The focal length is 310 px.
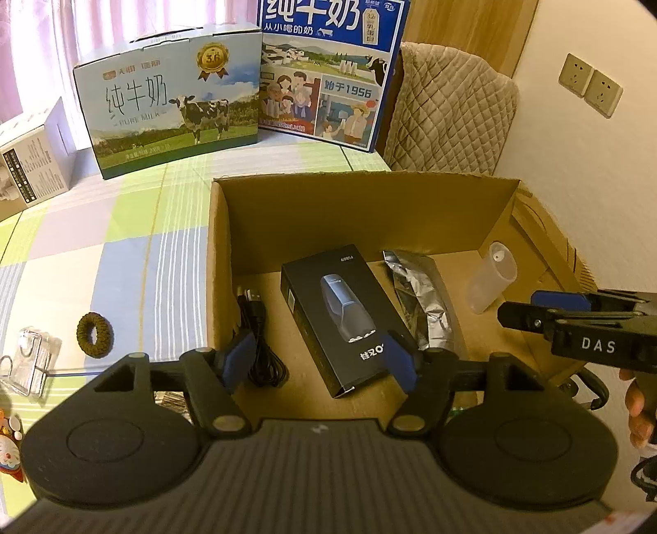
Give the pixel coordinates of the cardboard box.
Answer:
[221,263]

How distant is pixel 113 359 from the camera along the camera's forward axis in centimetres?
23.1

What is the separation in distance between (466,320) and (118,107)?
0.505 metres

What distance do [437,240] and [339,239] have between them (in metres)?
0.126

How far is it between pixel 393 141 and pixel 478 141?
23.5 centimetres

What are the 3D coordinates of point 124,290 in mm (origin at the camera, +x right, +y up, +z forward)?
(-207, -26, 276)

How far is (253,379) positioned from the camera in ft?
0.803

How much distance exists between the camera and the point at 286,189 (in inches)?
9.15

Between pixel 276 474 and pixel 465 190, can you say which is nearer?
pixel 276 474

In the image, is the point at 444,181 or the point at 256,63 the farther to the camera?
the point at 256,63

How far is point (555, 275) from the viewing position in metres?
0.248

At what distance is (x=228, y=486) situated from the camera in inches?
1.64

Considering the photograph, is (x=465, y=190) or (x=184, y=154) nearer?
(x=465, y=190)

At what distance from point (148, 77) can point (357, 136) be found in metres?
0.328

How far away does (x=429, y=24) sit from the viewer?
1.381 ft

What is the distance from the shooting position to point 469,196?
29.5 centimetres

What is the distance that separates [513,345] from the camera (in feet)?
0.973

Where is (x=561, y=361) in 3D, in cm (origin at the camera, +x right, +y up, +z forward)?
(25.2, -10.1, 23.9)
